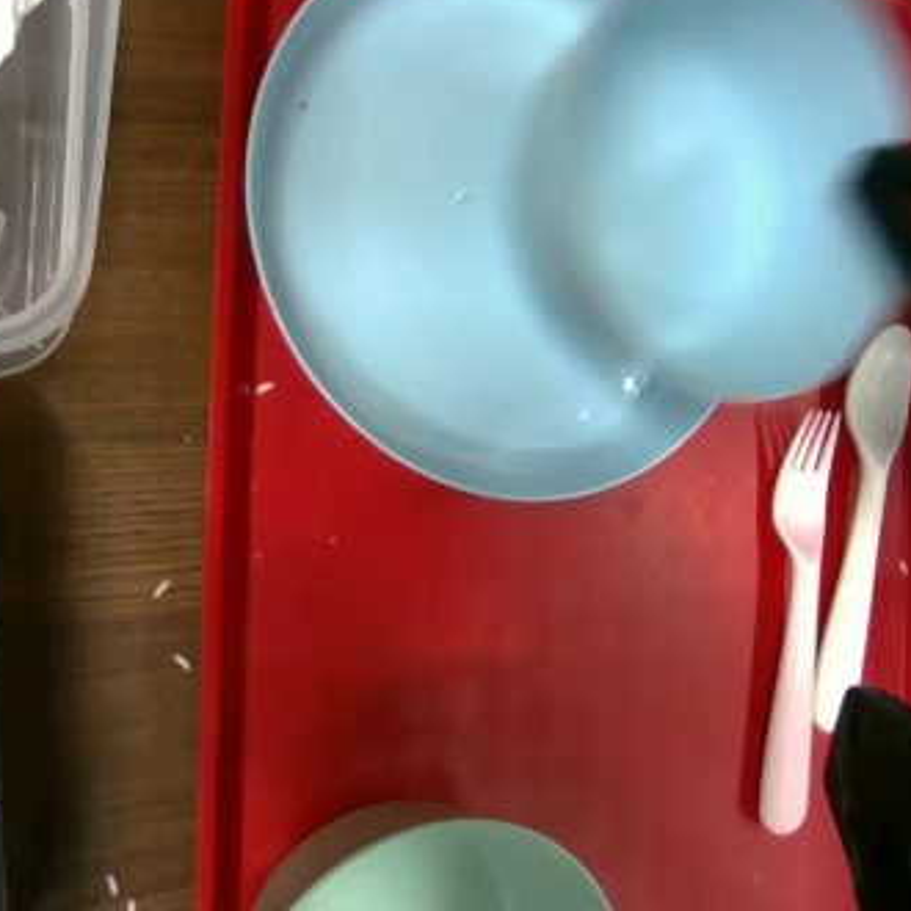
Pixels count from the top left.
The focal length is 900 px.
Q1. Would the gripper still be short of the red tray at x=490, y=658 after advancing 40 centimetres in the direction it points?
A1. No

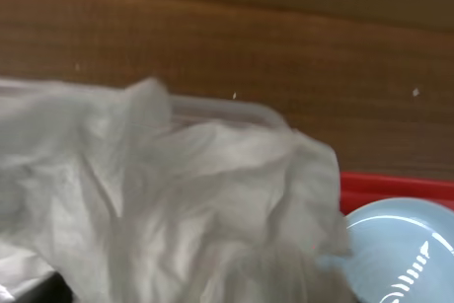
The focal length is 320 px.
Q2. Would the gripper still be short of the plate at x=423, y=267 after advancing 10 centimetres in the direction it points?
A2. Yes

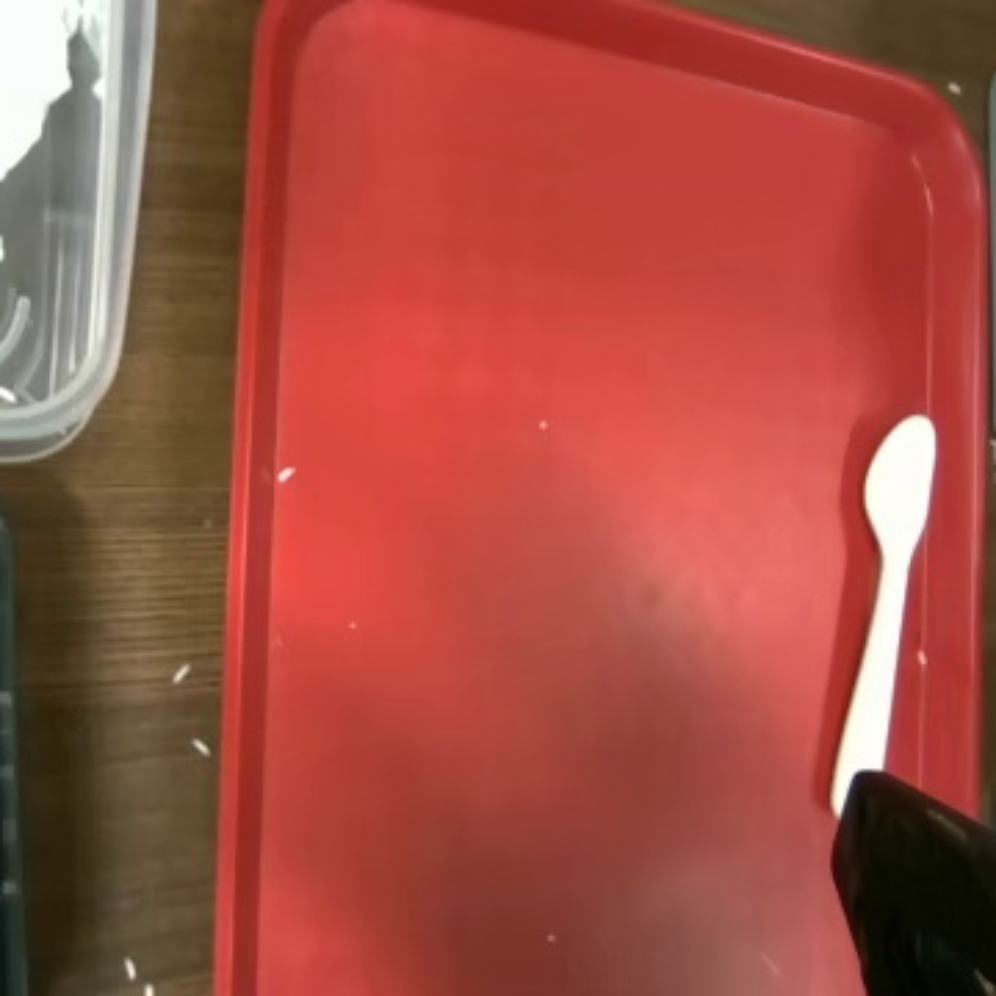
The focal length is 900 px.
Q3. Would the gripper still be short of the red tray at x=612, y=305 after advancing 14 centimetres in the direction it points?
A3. Yes

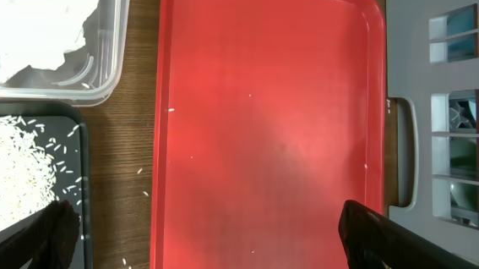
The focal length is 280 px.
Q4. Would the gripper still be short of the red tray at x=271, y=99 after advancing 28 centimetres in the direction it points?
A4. No

